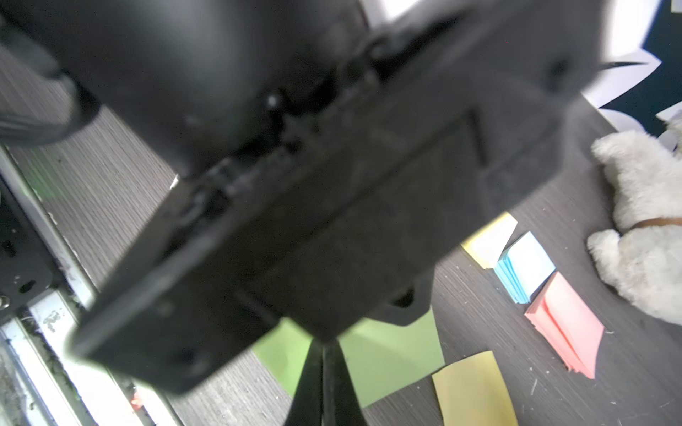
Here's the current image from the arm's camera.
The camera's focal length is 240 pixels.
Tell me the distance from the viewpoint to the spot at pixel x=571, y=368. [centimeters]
26.3 cm

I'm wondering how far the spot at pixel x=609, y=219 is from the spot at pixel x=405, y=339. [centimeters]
43.7 cm

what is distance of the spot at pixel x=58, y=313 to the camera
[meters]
0.199 m

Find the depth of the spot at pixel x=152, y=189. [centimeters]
24.2 cm

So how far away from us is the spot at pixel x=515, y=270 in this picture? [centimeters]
27.3 cm

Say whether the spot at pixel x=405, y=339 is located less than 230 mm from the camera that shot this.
Yes

